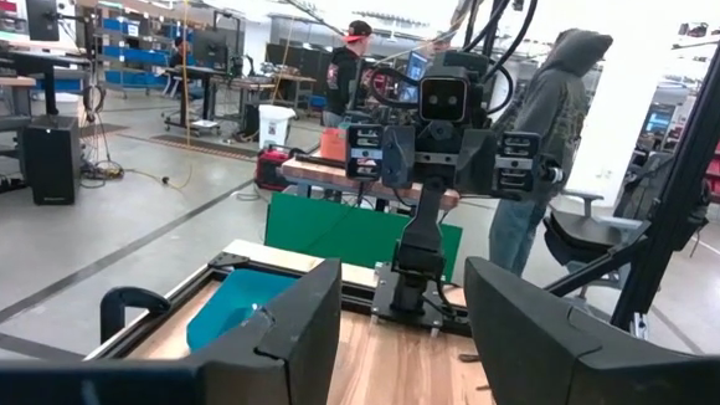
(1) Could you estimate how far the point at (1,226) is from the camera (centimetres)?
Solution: 269.2
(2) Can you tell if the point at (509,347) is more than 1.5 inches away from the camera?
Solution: Yes.
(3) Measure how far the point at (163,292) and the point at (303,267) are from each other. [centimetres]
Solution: 176.8
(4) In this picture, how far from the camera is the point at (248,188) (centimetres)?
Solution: 419.5
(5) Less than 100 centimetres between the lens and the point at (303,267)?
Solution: Yes.
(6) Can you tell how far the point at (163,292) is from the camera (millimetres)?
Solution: 2251
